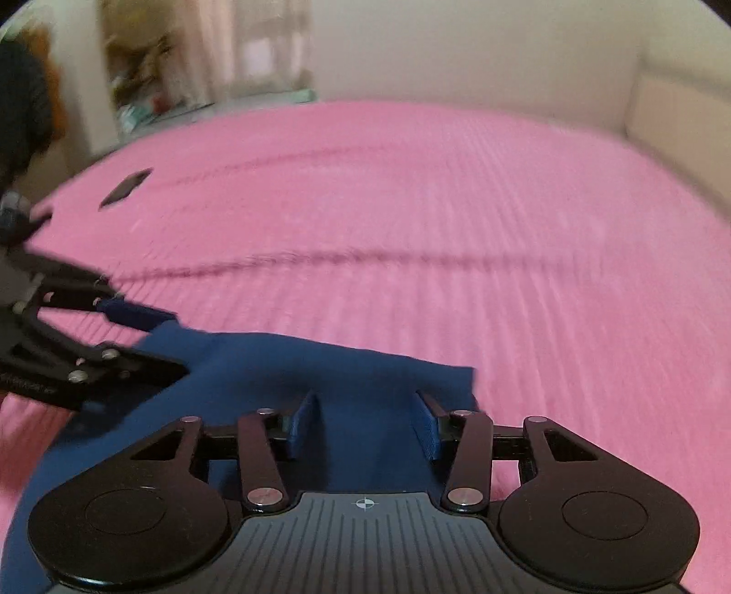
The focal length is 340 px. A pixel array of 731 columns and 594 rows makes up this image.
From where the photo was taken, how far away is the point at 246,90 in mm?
1650

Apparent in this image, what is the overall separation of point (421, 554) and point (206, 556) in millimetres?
33

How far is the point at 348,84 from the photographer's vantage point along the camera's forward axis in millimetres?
1035

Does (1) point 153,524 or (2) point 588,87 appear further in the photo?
(2) point 588,87

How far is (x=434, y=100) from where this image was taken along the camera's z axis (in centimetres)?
98.8

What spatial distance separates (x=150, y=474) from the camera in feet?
0.180

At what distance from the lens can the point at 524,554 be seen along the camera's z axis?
3.9 cm

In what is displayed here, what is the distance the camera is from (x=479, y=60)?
0.839 meters

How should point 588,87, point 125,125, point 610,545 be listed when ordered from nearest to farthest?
1. point 610,545
2. point 588,87
3. point 125,125

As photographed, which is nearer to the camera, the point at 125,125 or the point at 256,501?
the point at 256,501

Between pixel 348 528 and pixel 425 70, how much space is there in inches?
49.11

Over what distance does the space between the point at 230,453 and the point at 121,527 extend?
0.046 m

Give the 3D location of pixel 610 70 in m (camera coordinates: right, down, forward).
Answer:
(0.771, -0.783, 0.659)

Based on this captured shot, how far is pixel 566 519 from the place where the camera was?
4.4 cm

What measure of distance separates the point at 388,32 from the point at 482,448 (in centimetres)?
126.8

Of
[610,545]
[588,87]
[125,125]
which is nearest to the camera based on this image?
[610,545]

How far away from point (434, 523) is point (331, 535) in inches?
0.69

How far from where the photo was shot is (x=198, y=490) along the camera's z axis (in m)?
0.054

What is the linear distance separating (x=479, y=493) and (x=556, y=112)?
1.217 metres

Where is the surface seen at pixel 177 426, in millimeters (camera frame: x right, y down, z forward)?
(-53, 31, 82)

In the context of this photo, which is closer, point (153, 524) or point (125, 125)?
point (153, 524)

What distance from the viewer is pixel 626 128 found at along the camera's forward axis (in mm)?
766

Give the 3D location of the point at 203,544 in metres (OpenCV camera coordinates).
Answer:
(-0.026, 0.035, 0.040)
